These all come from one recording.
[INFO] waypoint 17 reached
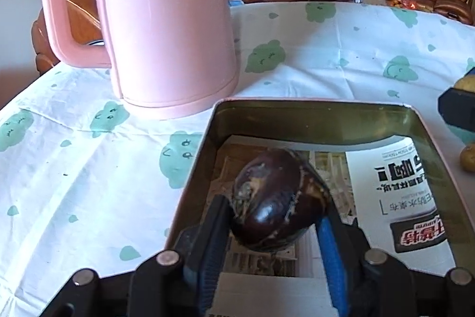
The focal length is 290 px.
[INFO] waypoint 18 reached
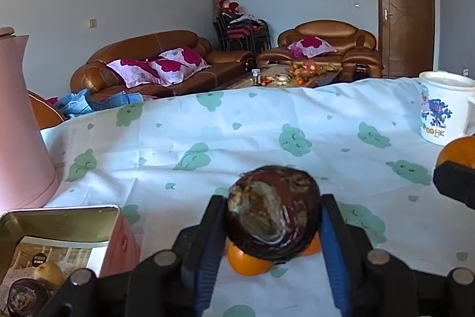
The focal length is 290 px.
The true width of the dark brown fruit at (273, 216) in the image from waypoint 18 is 3.6cm.
